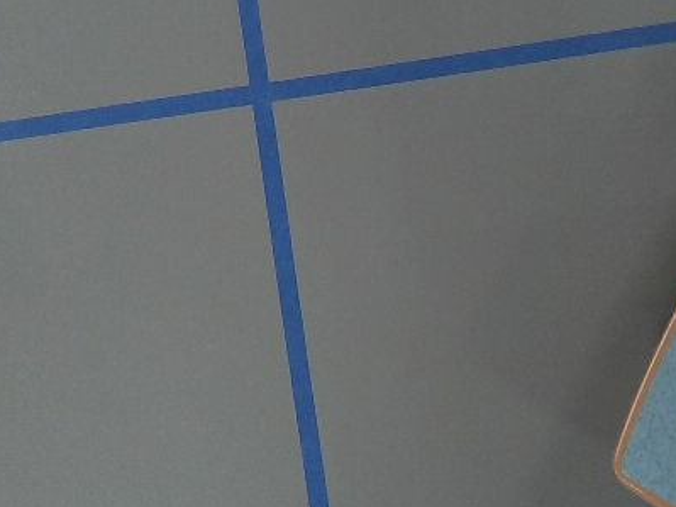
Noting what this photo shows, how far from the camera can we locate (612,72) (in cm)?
39.4

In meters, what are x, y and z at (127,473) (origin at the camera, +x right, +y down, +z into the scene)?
(-0.108, 0.114, 0.413)

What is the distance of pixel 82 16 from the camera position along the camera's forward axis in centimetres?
41.3

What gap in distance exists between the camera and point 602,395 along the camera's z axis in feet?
1.297

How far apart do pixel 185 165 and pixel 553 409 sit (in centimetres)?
22.6

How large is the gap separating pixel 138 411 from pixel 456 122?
22.1 centimetres

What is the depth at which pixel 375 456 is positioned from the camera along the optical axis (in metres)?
0.404

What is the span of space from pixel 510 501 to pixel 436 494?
3.8 cm

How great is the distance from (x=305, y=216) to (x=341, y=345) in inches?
2.71

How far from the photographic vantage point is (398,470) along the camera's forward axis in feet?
1.324

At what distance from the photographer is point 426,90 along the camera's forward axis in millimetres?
401

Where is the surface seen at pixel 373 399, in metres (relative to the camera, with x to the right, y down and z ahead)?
(0.018, 0.075, 0.404)

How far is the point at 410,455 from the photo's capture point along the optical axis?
40.3 cm

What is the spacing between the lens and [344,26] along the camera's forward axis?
0.404m

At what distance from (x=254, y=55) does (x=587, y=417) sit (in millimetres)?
252

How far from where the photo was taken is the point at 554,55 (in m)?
0.396

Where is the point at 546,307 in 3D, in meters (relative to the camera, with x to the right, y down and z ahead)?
(0.106, 0.028, 0.397)

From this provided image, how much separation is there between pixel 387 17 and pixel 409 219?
0.342 feet
